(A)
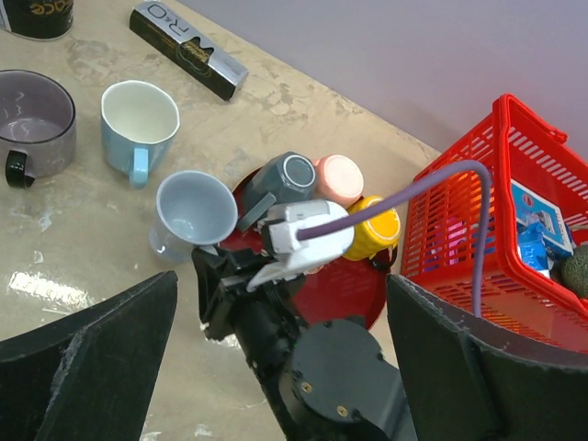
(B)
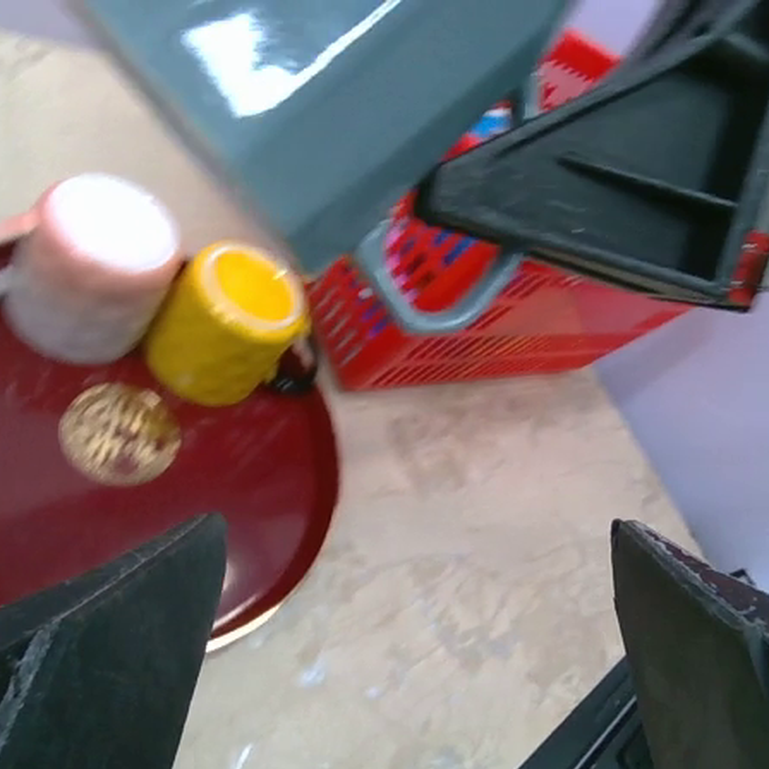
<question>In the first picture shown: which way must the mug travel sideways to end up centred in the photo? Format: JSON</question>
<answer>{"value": "right"}</answer>
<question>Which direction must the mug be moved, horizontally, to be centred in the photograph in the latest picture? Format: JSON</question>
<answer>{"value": "right"}</answer>
